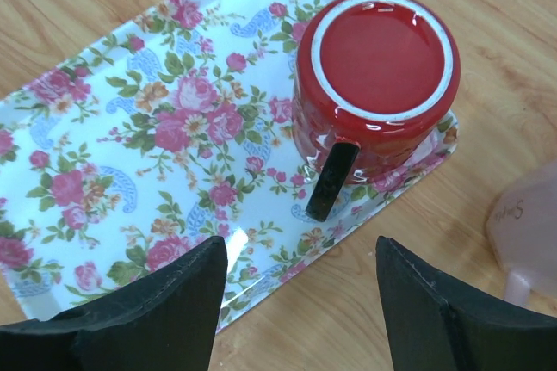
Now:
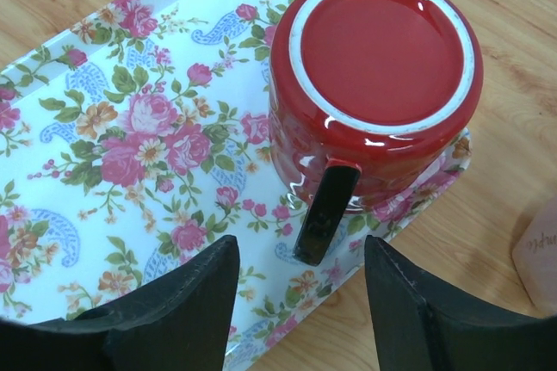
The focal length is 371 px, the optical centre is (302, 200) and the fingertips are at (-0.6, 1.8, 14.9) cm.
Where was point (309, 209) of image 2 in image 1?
[319, 177]
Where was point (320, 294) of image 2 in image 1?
[325, 245]
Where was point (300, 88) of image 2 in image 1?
[318, 82]
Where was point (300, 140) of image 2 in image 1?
[316, 122]
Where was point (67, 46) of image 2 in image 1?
[130, 34]
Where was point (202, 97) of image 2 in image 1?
[238, 82]
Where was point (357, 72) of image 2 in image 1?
[362, 72]
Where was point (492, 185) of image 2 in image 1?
[475, 168]
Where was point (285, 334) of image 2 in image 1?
[295, 274]
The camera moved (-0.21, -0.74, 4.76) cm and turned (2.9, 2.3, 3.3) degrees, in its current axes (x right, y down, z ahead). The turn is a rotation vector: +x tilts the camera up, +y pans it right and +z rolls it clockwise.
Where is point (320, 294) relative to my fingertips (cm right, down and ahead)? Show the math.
Match in image 1: (325, 245)
Lens distortion: small
Corrected for the turn = (325, 245) rotated by (-2.9, -2.3, -3.3) degrees = (313, 263)
Parallax in y = 263 - 294 = -31 px
Pixels from centre = 263 - 200 = 63 px
Depth = (focal length * move down - pixels from centre * move ahead) / parallax = (371 * (-0.74) - 63 * 4.76) / (-31) = (-274.54 - 299.88) / (-31) = -574.42 / (-31) = 18.5 cm
Right of the camera = (x - centre x) * depth / focal length = (320 - 302) * 18.5 / 371 = 0.9 cm
Down from the camera = (y - centre y) * depth / focal length = (294 - 200) * 18.5 / 371 = 4.7 cm
From the fingertips = (right, down, depth) - fingertips = (0.9, 4.7, 18.5) - (-0.6, 1.8, 14.9) = (1.5, 2.9, 3.6) cm
Would the fingertips close on that exact spot? no
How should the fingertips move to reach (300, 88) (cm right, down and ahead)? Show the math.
Match in image 1: (318, 82)
Lens distortion: small
Corrected for the turn = (318, 82) rotated by (-2.9, -2.3, -3.3) degrees = (297, 102)
Parallax in y = 102 - 88 = 14 px
Pixels from centre = 102 - 200 = -98 px
Depth = (focal length * move down - pixels from centre * move ahead) / parallax = (371 * (-0.74) - (-98) * 4.76) / 14 = (-274.54 - (-466.48)) / 14 = 191.94 / 14 = 13.7 cm
Right of the camera = (x - centre x) * depth / focal length = (300 - 302) * 13.7 / 371 = -0.1 cm
Down from the camera = (y - centre y) * depth / focal length = (88 - 200) * 13.7 / 371 = -4.1 cm
From the fingertips = (right, down, depth) - fingertips = (-0.1, -4.1, 13.7) - (-0.6, 1.8, 14.9) = (0.5, -5.9, -1.2) cm
Would the fingertips close on that exact spot? no
